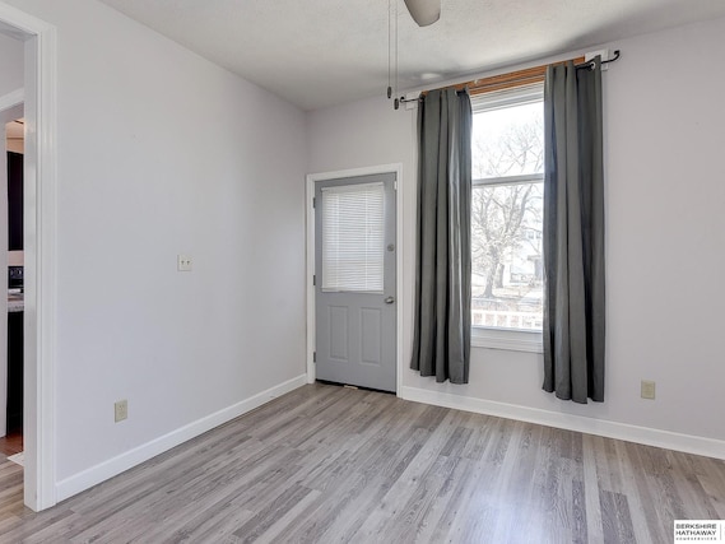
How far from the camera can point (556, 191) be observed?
113 inches

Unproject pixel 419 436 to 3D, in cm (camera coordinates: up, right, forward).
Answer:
(-119, 41, 284)

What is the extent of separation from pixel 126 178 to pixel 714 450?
13.3 feet

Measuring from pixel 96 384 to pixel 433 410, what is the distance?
2446 millimetres

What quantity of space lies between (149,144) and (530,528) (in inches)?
119

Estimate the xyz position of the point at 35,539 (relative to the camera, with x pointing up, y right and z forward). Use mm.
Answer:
(-1204, -1475, 1752)

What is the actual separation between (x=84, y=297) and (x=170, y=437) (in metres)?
1.12

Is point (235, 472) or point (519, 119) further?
point (519, 119)

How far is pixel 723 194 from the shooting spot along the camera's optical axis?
2492mm

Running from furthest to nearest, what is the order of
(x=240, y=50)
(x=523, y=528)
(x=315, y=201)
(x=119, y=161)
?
(x=315, y=201) → (x=240, y=50) → (x=119, y=161) → (x=523, y=528)

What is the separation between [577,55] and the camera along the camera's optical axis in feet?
9.38

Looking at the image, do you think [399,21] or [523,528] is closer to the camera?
[523,528]

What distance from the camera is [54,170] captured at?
201 cm

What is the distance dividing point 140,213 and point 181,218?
0.30 m

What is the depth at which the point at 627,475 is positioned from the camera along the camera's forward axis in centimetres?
231

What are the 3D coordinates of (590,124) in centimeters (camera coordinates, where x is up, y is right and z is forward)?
(104, 160, 278)

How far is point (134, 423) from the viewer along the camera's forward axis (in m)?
2.43

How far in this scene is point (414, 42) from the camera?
107 inches

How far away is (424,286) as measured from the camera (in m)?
3.33

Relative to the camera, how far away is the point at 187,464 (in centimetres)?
243

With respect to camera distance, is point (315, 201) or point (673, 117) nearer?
point (673, 117)

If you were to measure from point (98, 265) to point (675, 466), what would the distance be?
362 centimetres

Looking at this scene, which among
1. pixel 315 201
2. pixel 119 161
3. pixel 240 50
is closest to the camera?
pixel 119 161
